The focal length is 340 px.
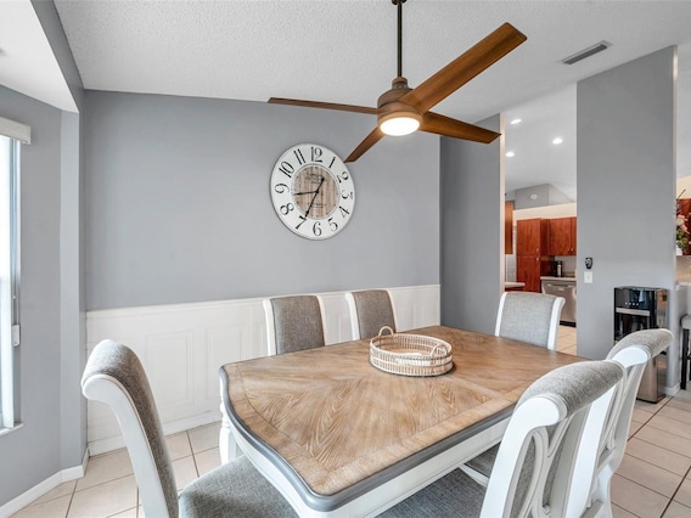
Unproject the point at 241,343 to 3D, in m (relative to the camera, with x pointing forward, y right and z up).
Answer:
(2.81, -0.87, -0.71)

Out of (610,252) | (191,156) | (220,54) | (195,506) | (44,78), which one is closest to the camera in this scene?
(195,506)

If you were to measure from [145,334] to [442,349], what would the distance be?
2.10m

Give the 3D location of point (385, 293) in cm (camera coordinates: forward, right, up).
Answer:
(253, 30, -26)

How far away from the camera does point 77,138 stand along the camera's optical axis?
205 cm

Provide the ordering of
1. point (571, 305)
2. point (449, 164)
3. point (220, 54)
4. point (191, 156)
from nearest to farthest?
point (220, 54) → point (191, 156) → point (449, 164) → point (571, 305)

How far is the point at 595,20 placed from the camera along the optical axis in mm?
2253

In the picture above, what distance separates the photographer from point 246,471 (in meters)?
1.25

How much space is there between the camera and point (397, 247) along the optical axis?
12.1ft

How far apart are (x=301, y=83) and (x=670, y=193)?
3.16 metres

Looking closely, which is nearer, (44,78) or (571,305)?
(44,78)

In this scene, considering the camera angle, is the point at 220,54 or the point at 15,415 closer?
the point at 15,415

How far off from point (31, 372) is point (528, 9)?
3619 millimetres

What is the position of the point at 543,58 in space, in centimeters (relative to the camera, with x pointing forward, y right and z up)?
(269, 156, 158)

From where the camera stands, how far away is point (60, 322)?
2006 mm

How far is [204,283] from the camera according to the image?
8.82 feet

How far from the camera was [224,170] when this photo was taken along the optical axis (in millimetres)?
2759

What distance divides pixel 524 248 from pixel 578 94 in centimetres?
394

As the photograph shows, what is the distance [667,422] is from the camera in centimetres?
257

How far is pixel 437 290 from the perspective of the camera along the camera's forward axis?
3.98m

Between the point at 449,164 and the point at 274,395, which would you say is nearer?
the point at 274,395

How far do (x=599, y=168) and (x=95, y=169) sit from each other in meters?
4.24

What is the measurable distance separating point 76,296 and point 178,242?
74cm
